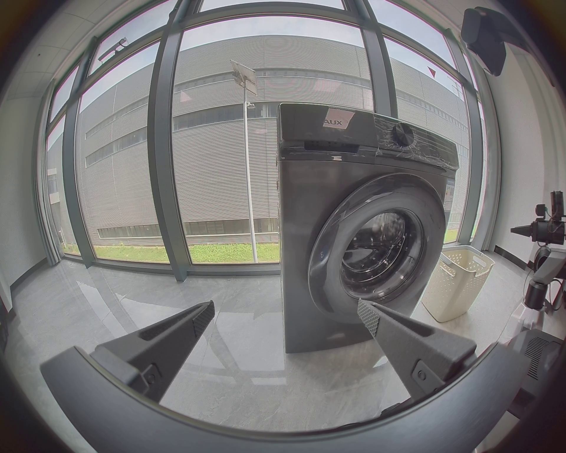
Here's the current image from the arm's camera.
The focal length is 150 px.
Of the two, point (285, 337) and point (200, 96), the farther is point (200, 96).
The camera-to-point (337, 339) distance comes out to 0.503 m.
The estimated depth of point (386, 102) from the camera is 0.687 m.
